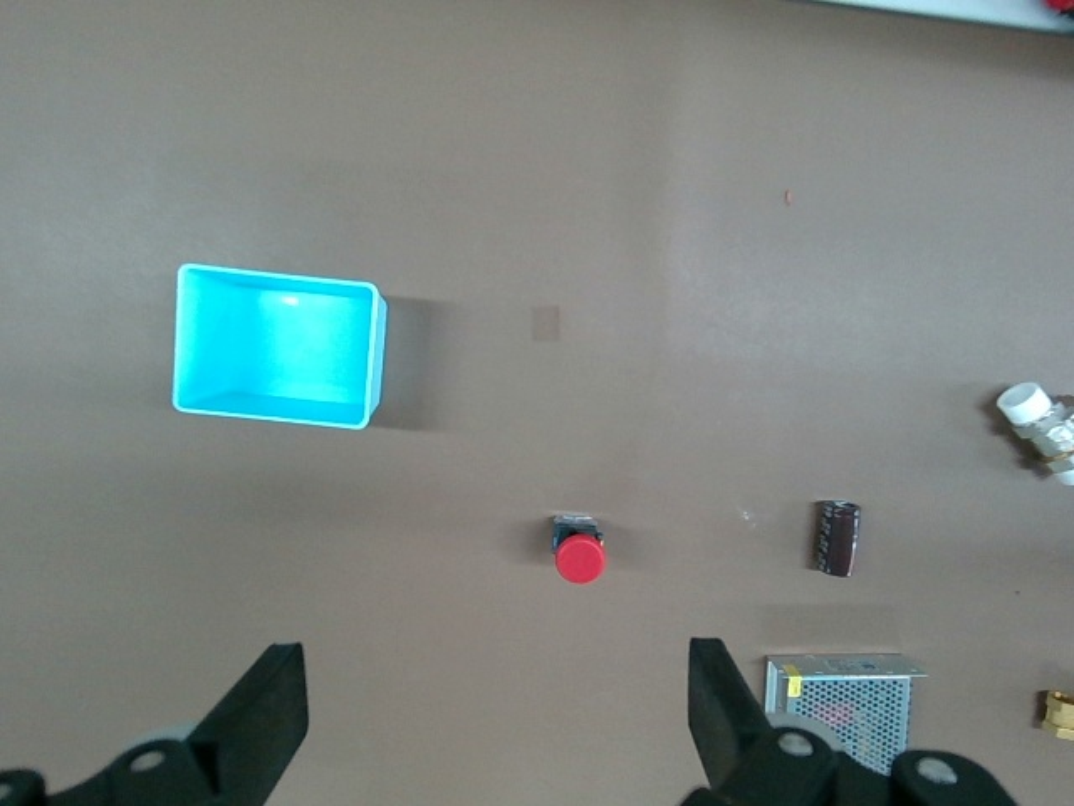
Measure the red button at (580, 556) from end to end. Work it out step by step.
Physical size ≈ 3.8 cm
Endpoints: (580, 534), (580, 583)
Size in pixels = 583 − 534 = 49 px
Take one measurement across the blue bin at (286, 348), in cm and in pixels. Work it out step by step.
Physical size ≈ 15.1 cm
Endpoints: (177, 337), (381, 356)
Size in pixels = √((381 − 177)² + (356 − 337)²) = 205 px
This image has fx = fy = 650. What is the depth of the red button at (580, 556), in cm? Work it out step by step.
Depth = focal length × physical size ÷ size in pixels = 650 × 3.8 ÷ 49 = 50.4 cm
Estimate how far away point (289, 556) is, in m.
0.565
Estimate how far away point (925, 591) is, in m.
0.594
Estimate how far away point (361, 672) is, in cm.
57.9
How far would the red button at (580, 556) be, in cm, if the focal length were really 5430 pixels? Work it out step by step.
Depth = focal length × physical size ÷ size in pixels = 5430 × 3.8 ÷ 49 = 421.1 cm
